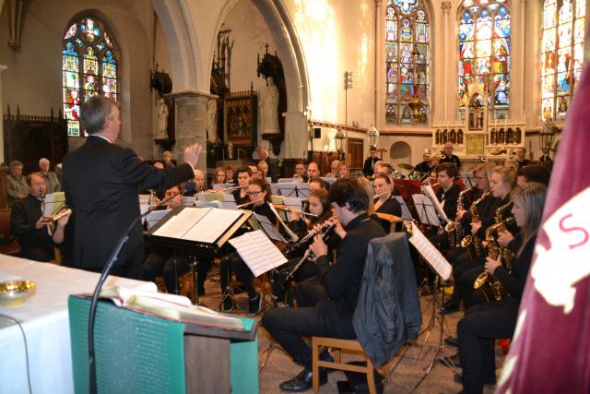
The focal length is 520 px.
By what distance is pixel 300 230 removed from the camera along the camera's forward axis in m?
5.61

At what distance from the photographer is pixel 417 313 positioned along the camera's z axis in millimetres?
3293

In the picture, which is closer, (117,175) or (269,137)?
(117,175)

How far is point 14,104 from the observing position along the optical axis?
14.2m

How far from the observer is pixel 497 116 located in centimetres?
1936

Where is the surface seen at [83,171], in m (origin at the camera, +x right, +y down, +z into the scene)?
(-1.26, -0.15, 3.11)

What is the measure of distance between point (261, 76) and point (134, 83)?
4584mm

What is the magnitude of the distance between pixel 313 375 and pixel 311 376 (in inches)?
5.6

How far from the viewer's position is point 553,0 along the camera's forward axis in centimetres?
1805

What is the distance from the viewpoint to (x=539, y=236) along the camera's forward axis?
33.6 inches

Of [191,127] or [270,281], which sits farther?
[191,127]

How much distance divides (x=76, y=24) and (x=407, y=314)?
643 inches

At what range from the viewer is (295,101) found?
575 inches

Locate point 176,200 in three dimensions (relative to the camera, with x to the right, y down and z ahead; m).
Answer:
(-1.43, 0.04, 6.28)

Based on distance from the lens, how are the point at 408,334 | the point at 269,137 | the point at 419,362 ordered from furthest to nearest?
the point at 269,137 > the point at 419,362 > the point at 408,334

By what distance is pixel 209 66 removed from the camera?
11.0 metres

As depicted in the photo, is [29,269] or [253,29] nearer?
[29,269]

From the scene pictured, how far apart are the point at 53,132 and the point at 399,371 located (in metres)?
13.0

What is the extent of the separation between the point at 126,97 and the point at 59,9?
328cm

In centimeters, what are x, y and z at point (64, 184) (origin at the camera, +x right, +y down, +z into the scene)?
(-146, -8, 331)

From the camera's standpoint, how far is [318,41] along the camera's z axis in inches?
602

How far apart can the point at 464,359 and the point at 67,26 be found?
1621 centimetres

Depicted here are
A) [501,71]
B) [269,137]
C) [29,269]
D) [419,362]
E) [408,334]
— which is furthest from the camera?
[501,71]
